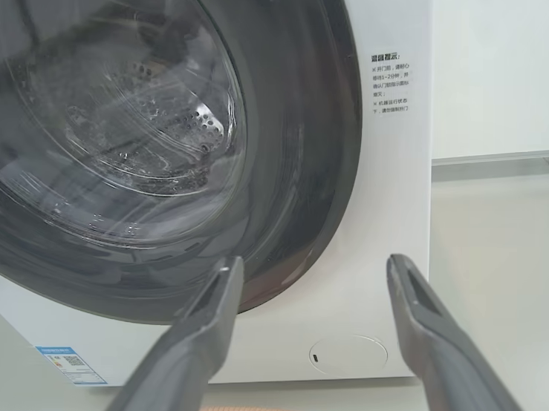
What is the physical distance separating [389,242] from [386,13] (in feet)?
0.734

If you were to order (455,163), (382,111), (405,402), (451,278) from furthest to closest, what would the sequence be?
(455,163)
(451,278)
(405,402)
(382,111)

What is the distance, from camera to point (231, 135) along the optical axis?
388mm

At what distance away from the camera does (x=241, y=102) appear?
1.163ft

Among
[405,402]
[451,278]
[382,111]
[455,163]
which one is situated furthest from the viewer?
[455,163]

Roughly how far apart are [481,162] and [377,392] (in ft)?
2.536

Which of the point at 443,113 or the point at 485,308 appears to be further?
the point at 443,113

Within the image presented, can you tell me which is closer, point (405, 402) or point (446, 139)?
point (405, 402)

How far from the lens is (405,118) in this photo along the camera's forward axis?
1.099 ft

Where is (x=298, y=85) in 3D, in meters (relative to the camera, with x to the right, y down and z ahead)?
(0.021, -0.098, 0.316)

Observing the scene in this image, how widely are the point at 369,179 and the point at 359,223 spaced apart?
0.179 feet

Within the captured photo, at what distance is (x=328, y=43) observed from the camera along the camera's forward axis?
0.956 feet

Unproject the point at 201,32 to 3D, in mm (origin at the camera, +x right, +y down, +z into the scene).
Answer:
(-60, -146, 341)

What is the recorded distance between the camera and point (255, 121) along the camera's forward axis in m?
0.353

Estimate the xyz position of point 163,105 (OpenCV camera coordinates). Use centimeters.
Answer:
(-11.3, -10.1, 41.2)

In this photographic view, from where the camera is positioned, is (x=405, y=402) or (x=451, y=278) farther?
(x=451, y=278)

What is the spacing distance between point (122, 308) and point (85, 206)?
0.131 metres

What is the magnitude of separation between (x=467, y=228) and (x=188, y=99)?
0.744 m

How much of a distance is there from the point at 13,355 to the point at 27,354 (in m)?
0.045

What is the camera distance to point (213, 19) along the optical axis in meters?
0.324

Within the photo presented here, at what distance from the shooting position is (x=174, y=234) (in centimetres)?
43.6

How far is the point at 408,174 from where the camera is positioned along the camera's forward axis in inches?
14.24

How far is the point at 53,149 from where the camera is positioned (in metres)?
0.458
